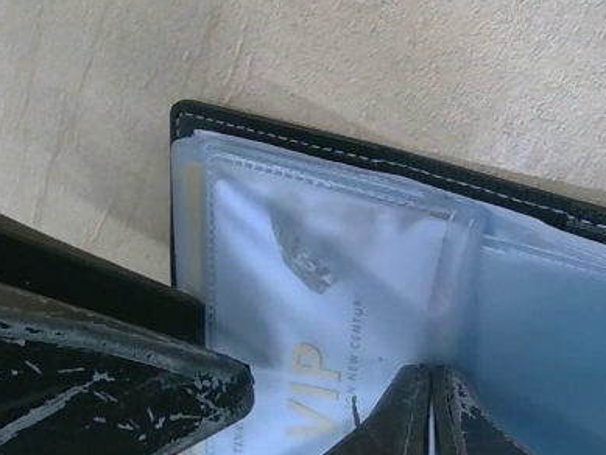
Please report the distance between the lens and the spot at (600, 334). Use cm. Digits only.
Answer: 11.8
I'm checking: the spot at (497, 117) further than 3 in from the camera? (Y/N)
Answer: Y
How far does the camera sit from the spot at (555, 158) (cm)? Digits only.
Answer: 12.1
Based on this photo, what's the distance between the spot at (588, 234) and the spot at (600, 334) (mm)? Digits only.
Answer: 19
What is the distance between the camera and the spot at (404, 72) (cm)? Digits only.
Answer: 13.6
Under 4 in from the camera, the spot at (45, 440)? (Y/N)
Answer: N
